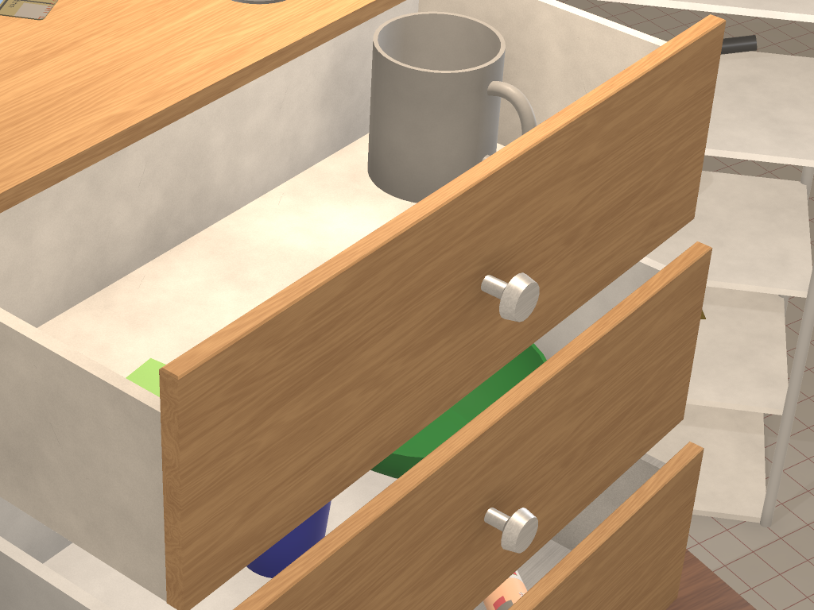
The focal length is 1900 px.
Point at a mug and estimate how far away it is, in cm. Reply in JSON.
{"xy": [436, 106], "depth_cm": 122.0}
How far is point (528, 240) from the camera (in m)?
1.082
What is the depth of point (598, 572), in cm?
127.9
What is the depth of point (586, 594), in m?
1.276
